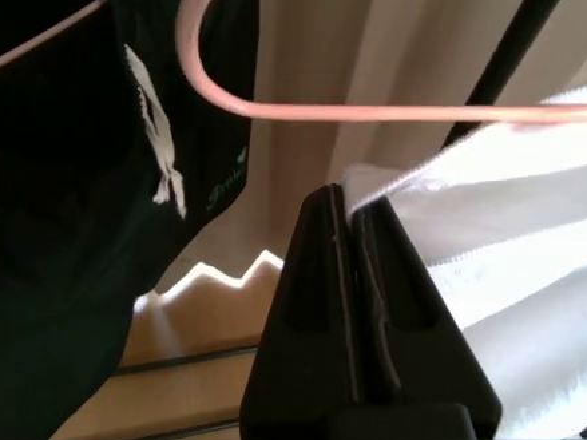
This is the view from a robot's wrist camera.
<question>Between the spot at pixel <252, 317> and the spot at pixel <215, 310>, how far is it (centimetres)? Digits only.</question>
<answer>10.1</answer>
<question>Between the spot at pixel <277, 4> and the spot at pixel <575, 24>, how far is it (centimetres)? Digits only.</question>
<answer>40.0</answer>
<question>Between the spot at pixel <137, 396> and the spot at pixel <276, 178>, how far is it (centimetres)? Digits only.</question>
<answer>64.9</answer>
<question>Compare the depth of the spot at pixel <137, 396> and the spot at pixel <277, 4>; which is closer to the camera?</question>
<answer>spot at pixel <277, 4></answer>
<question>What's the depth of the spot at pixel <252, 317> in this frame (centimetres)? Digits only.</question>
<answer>118.3</answer>
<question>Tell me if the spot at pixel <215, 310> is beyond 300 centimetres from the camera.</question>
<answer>no</answer>
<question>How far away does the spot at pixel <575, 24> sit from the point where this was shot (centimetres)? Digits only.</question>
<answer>55.5</answer>
